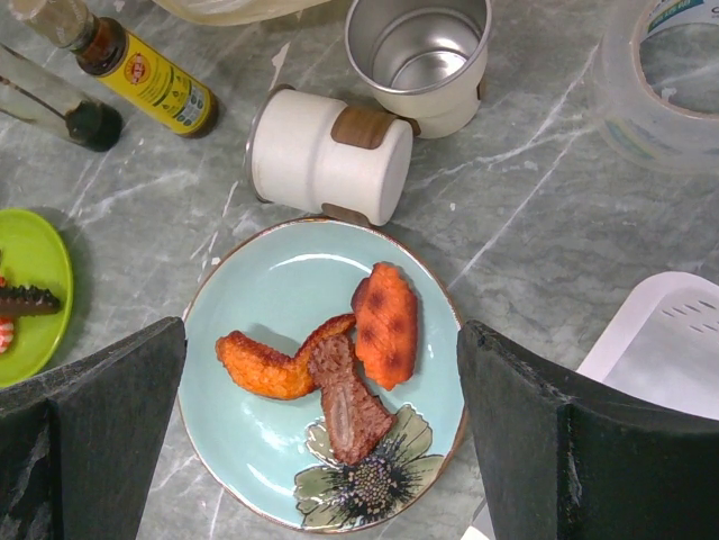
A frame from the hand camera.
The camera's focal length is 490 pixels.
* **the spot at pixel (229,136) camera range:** 14.8 inches
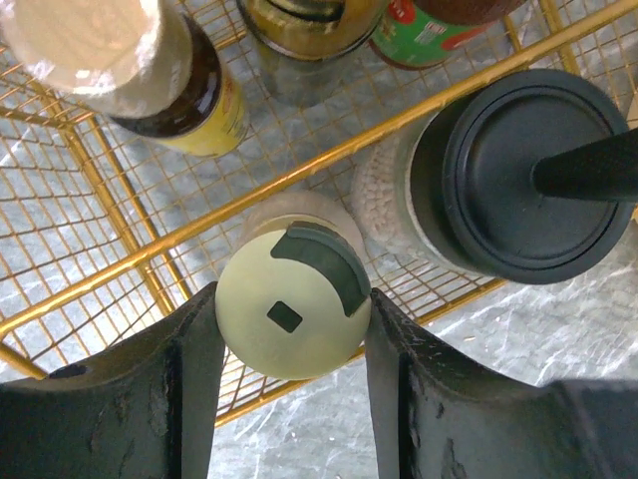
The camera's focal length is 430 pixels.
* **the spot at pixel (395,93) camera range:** 10.3 inches
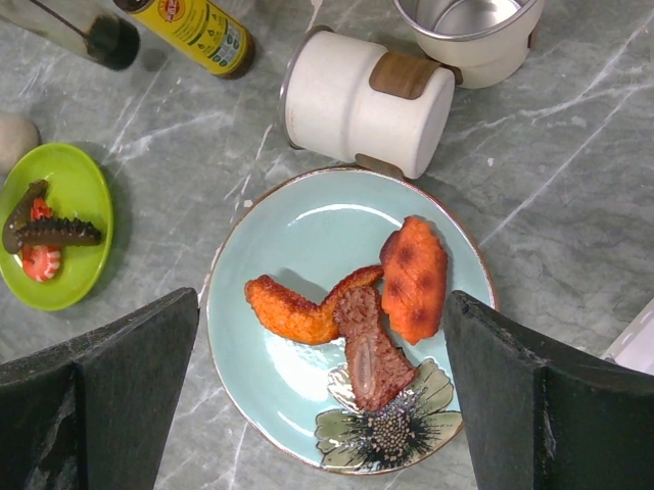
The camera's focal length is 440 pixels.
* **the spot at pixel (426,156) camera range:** 10.5 inches
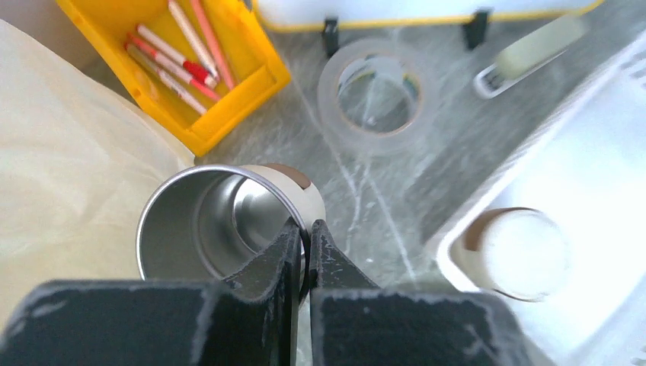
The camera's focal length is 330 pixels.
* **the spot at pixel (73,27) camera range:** 12.9 inches
